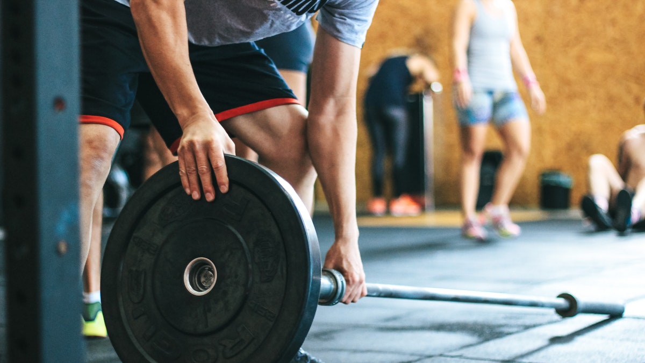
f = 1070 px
the surface at column 309, row 135/the surface at column 277, row 212 farther from lens: The surface at column 309, row 135.
Euclidean the surface at column 343, row 239–the knurled barbell shaft at column 463, row 295: 0.41 m.
depth of the knurled barbell shaft at column 463, row 295: 3.22 m.
